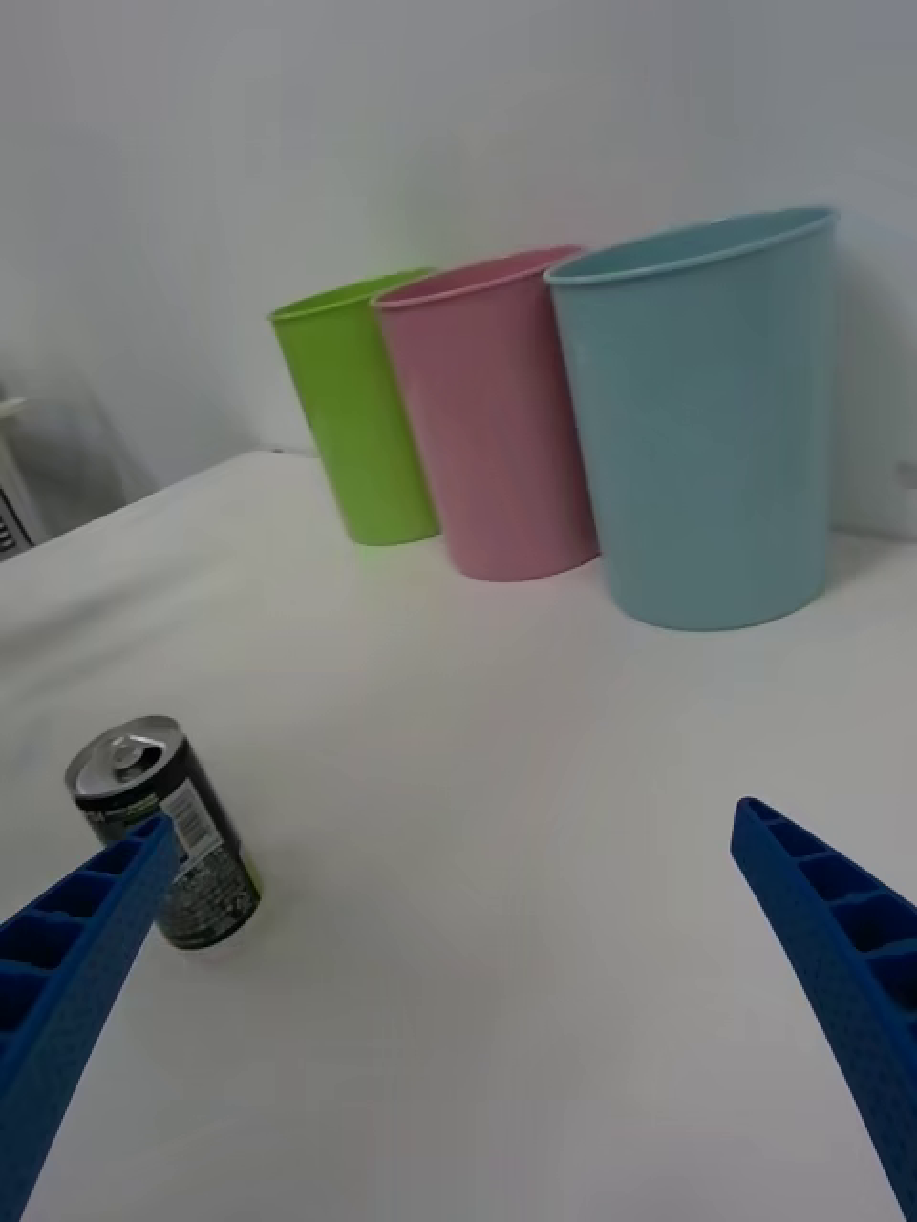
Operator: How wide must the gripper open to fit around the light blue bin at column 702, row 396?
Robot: 5.6 inches or so.
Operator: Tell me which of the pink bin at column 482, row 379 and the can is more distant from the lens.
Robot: It would be the pink bin.
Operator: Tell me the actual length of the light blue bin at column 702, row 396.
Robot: That's around 10.4 inches.
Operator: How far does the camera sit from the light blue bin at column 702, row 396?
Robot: 15.8 inches from the camera.
